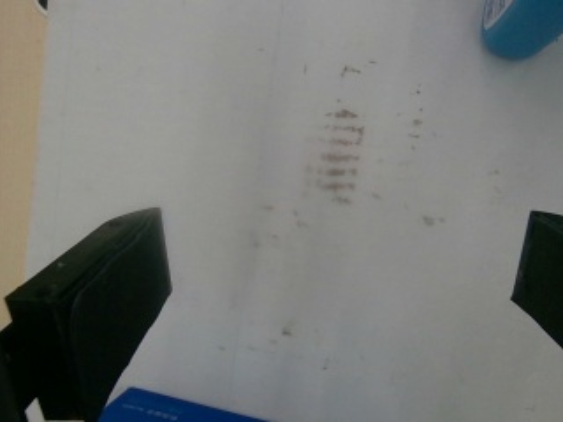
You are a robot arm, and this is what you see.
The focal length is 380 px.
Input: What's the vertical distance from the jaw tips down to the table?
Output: about 18.8 cm
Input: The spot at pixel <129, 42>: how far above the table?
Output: about 0.0 cm
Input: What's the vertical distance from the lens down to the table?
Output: about 30.1 cm
